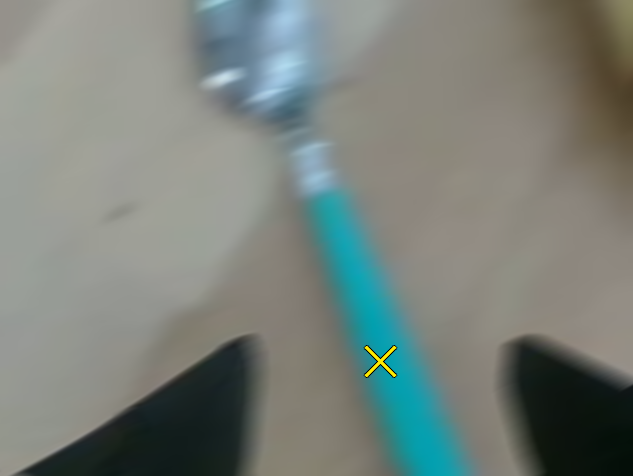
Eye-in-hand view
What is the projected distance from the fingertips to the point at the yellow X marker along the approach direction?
80 mm
